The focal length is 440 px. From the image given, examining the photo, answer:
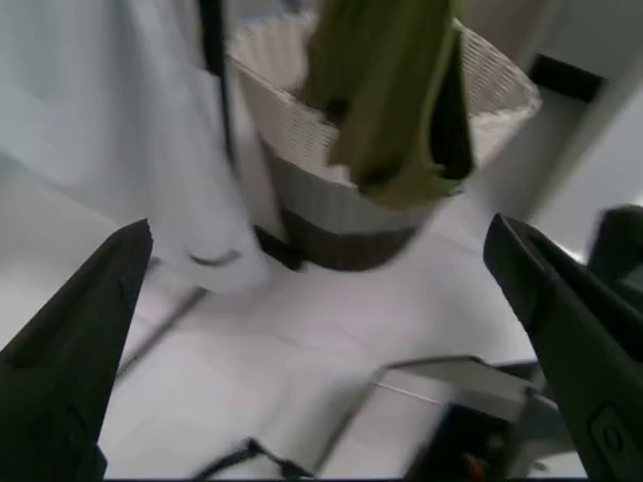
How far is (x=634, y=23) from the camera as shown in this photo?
1322mm

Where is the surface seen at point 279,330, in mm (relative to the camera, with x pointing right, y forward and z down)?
(-93, 920, 190)

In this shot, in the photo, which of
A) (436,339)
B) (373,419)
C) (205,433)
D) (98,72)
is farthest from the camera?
(436,339)

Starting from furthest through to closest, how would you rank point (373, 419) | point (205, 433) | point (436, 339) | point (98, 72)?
point (436, 339), point (205, 433), point (373, 419), point (98, 72)

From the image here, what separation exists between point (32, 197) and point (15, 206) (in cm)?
4.7

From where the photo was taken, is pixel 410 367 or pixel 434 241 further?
pixel 434 241

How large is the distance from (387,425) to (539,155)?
103.7 cm

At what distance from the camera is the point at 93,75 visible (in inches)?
16.12

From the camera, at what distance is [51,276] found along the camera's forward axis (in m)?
0.916

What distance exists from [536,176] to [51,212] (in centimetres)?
131.2

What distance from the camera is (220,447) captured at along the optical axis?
761mm

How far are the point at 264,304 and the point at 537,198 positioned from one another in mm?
779

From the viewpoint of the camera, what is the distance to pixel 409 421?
2.039 ft

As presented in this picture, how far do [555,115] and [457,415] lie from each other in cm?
119.2

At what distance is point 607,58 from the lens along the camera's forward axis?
1407 mm

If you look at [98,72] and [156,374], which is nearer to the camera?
[98,72]

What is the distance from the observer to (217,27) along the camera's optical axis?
0.654 meters

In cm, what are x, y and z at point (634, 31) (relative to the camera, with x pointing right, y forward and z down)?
(90.6, 133.4, -61.1)

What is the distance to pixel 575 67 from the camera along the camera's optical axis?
1.462 m

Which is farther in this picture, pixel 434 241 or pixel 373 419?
pixel 434 241

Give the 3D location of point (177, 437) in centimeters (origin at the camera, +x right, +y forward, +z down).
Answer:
(-26.2, 75.9, 35.6)

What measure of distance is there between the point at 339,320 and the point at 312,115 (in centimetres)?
47.6

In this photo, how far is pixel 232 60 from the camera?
74.6 cm
